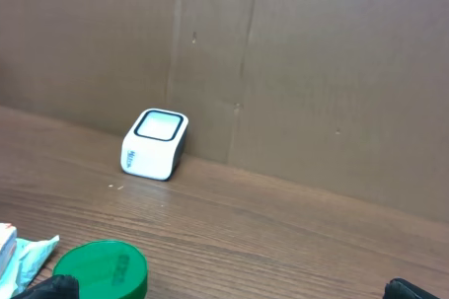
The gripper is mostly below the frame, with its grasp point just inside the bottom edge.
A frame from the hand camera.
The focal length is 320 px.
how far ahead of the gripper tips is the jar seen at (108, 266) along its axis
Estimated 11.5 cm.
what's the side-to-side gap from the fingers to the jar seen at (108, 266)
It's 9.2 cm to the left.
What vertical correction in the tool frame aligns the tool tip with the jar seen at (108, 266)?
Shift 8.8 cm down.
